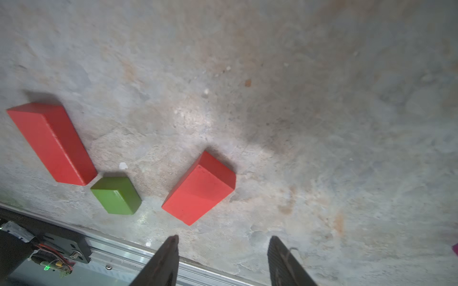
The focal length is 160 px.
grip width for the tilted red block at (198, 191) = 3.2 cm.
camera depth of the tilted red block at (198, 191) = 11.7 cm.
